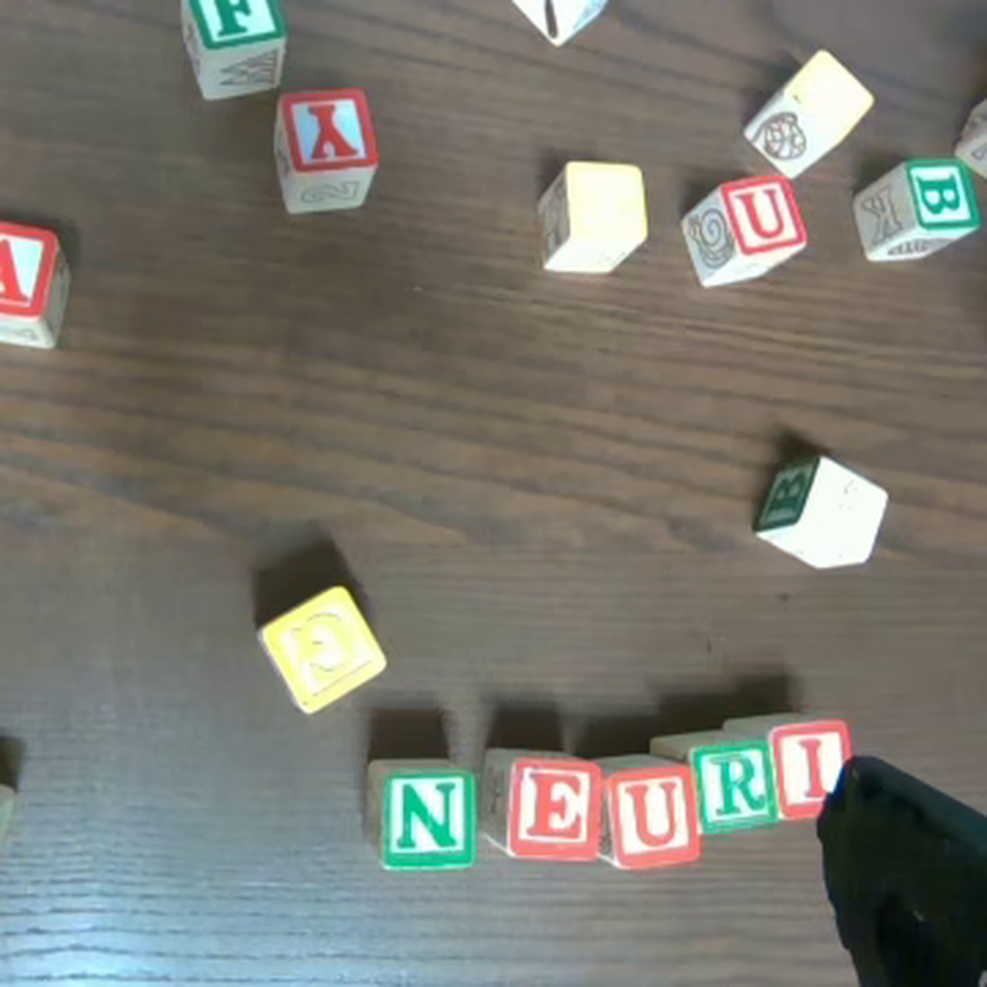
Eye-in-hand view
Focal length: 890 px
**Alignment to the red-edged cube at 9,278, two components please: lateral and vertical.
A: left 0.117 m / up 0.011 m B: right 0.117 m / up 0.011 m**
A: left 0.117 m / up 0.011 m

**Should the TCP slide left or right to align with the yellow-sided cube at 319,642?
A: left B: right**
A: left

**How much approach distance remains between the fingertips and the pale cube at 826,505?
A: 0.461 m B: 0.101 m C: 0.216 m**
C: 0.216 m

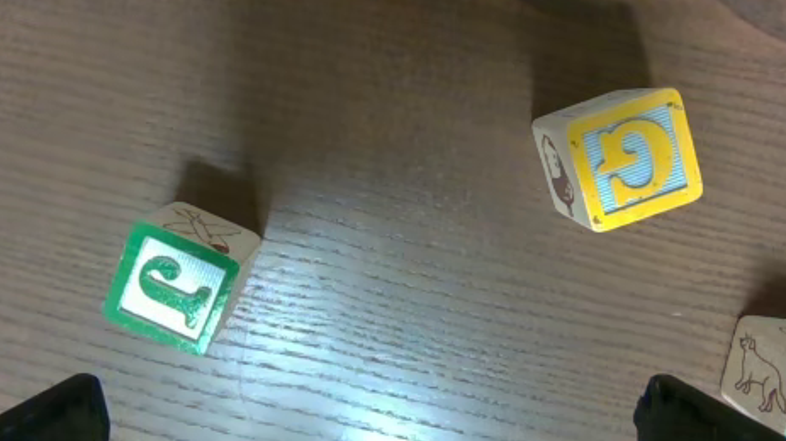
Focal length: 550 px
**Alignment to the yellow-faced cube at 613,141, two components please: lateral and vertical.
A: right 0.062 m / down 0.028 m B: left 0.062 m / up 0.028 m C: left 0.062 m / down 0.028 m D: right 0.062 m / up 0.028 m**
D: right 0.062 m / up 0.028 m

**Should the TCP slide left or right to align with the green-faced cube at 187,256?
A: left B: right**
A: left

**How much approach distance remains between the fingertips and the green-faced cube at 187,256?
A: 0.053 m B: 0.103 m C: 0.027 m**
A: 0.053 m

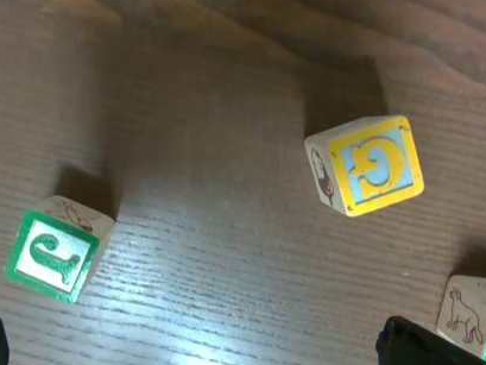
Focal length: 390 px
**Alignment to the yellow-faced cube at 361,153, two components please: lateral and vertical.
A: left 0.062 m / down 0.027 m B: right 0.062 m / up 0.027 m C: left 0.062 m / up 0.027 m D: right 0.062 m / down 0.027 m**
B: right 0.062 m / up 0.027 m

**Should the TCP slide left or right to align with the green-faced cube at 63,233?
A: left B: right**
A: left

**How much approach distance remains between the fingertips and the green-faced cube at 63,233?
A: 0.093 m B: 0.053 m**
B: 0.053 m

